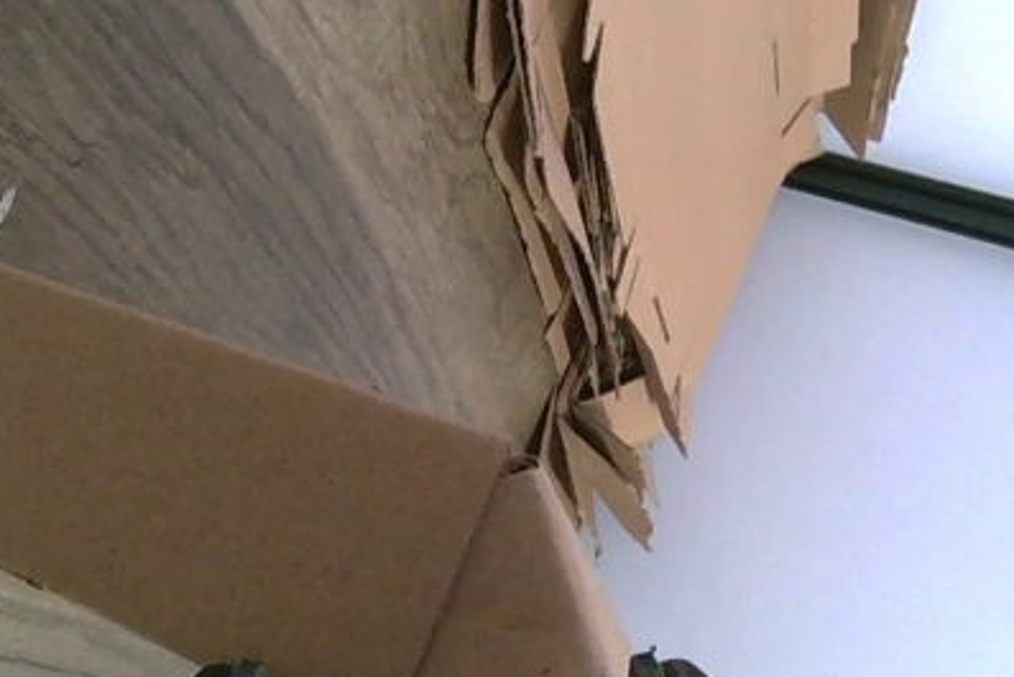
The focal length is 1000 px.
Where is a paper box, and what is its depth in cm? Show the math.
Position in the image: (246, 509)
Edges: (69, 596), (192, 333)
Size in the image = √((192 - 69)² + (596 - 333)²) = 290 px
Real size ≈ 3.1 cm
Depth = focal length · real size / size in the image = 1000 · 3.1 / 290 = 10.7 cm
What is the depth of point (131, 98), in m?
0.216
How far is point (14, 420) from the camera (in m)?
0.111
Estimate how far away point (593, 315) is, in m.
0.504
